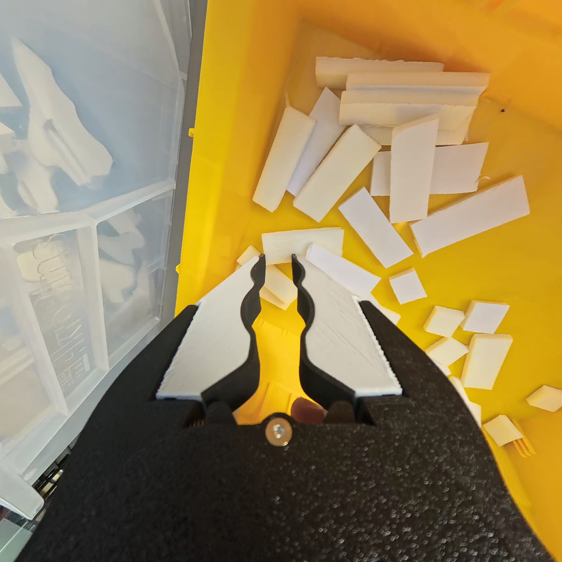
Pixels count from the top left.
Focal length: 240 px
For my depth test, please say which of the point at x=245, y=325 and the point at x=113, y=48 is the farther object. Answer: the point at x=113, y=48
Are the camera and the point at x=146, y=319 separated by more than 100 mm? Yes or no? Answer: yes
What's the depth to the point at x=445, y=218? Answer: 129 mm
